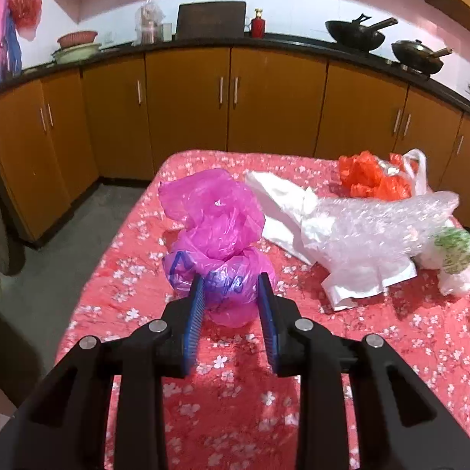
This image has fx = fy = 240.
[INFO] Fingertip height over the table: 6.0 centimetres.
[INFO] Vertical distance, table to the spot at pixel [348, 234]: 6.9 centimetres.
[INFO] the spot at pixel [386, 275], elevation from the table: 3.9 centimetres.
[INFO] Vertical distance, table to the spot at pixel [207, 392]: 0.0 centimetres.
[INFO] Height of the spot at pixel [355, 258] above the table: 5.3 centimetres.
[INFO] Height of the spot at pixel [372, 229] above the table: 7.8 centimetres.
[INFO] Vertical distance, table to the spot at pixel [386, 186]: 4.8 centimetres.
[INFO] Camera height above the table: 16.9 centimetres.
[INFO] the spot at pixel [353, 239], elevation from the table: 6.7 centimetres.
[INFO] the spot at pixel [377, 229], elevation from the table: 7.9 centimetres.
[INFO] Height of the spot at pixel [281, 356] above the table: 9.6 centimetres.
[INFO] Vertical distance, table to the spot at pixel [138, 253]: 0.0 centimetres.
